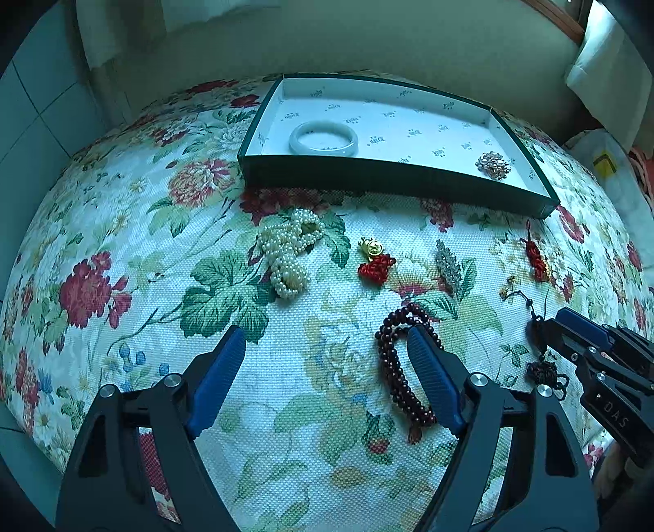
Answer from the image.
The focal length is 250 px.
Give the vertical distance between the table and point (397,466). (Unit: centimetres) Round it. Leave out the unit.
0
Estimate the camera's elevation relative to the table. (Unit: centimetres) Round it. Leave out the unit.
15
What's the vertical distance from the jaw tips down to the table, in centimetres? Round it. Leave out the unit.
2
